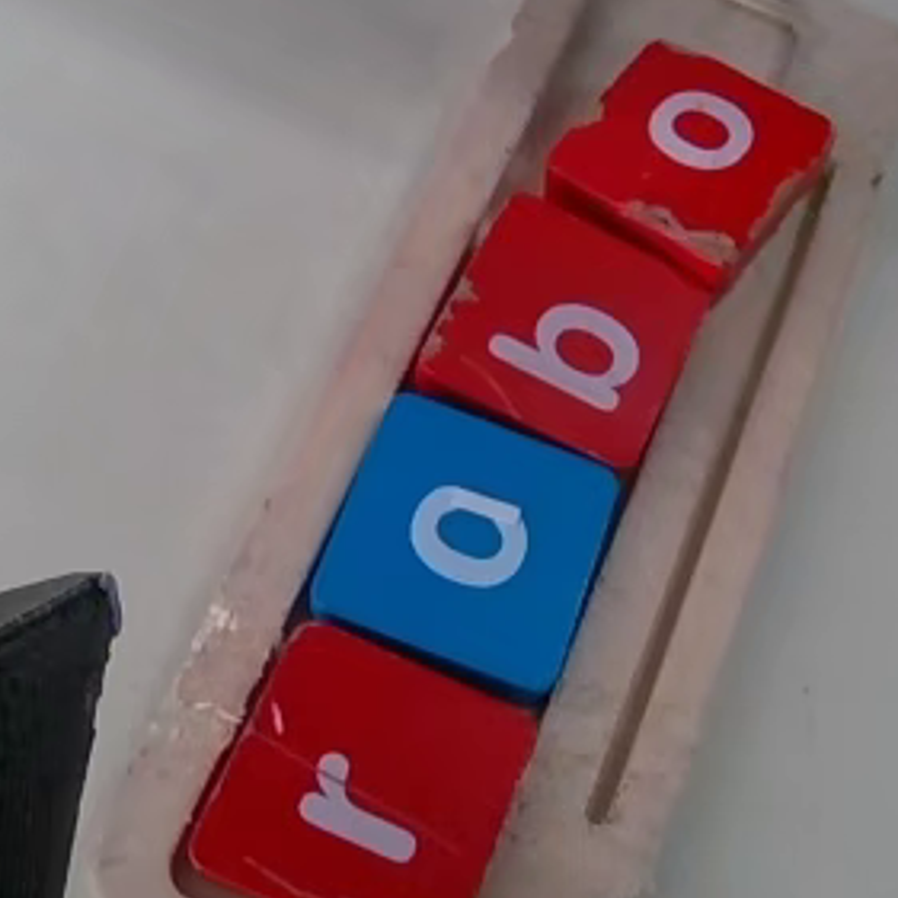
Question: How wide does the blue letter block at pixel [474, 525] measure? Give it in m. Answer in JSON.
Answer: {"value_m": 0.030}

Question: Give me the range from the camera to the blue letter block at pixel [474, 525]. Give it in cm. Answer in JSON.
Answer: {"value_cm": 15.0}

